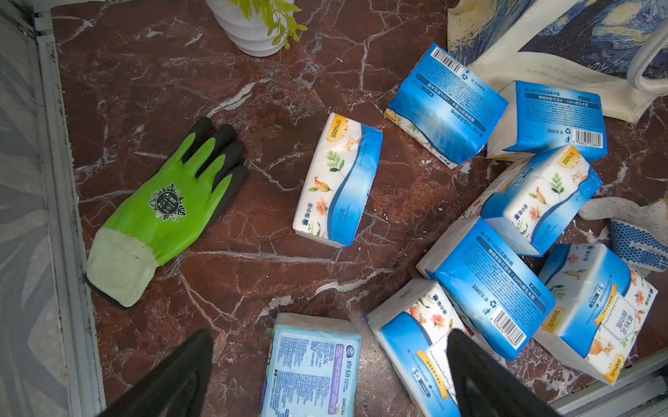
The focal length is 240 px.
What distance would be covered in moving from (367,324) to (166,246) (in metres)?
0.277

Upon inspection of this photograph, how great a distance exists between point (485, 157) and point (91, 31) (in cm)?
62.0

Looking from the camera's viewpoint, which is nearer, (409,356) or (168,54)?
(409,356)

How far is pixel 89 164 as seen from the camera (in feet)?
1.029

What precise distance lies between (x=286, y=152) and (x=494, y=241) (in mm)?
293

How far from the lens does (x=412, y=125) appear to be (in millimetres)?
345

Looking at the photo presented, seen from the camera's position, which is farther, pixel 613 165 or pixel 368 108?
pixel 613 165

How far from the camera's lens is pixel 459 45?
15.30 inches

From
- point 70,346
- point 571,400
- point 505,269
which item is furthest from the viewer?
point 571,400

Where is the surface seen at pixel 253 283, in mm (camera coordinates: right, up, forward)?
(-108, -94, 317)

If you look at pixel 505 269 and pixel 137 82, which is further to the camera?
pixel 137 82

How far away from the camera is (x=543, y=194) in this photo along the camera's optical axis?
0.937 feet

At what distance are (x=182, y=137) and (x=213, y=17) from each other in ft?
0.616

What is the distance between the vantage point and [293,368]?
252 mm

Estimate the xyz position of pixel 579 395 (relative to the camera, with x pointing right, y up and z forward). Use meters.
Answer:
(0.355, -0.254, 0.347)

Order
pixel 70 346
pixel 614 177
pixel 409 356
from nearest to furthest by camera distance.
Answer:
pixel 409 356 < pixel 70 346 < pixel 614 177

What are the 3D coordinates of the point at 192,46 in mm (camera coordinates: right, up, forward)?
(-212, 228, 354)

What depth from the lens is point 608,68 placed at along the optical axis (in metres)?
0.327

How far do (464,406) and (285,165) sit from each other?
311 mm

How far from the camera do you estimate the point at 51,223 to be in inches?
12.72

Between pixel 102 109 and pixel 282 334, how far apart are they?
375 millimetres

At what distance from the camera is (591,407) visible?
346 mm

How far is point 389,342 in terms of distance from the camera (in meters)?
0.258
